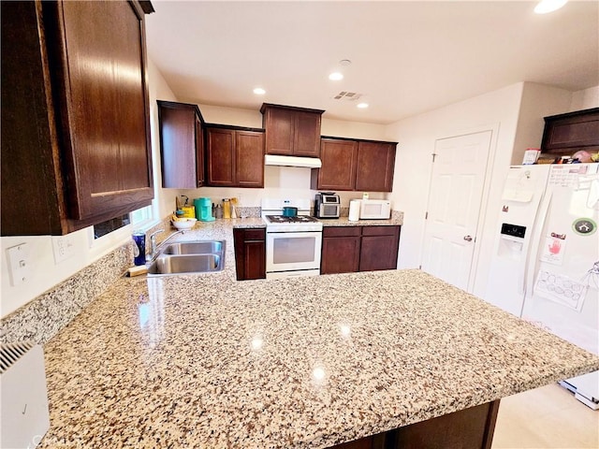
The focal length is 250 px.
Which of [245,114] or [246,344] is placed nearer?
[246,344]

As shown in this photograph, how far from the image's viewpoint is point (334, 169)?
369cm

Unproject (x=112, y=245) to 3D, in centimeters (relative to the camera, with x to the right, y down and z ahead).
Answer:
(-102, 11, 134)

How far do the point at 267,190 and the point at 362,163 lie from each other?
5.03 ft

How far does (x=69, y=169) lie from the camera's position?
49 centimetres

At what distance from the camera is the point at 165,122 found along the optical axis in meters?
2.38

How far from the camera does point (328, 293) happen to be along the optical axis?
121 centimetres

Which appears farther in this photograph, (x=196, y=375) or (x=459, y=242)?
(x=459, y=242)

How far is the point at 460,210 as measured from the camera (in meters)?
2.84

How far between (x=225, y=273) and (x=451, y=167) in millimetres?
2892

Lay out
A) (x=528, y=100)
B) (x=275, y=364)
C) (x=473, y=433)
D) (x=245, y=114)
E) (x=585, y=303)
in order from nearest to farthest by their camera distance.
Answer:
(x=275, y=364)
(x=473, y=433)
(x=585, y=303)
(x=528, y=100)
(x=245, y=114)

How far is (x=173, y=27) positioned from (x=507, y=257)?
3249mm

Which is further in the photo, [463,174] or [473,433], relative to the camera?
[463,174]

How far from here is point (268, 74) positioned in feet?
7.55

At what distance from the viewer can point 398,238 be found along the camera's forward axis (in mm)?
3838

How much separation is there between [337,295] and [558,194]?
2.01m

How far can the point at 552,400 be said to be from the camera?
5.99ft

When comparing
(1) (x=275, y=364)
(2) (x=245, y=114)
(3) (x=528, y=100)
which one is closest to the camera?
(1) (x=275, y=364)

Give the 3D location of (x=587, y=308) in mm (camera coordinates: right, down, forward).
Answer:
(2013, 586, 1719)

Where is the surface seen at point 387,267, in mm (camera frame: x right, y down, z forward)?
(1380, 672, 3875)

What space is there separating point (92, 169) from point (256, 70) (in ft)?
6.87

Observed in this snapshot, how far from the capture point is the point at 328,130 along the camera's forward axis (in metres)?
3.91

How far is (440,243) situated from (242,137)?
9.53ft
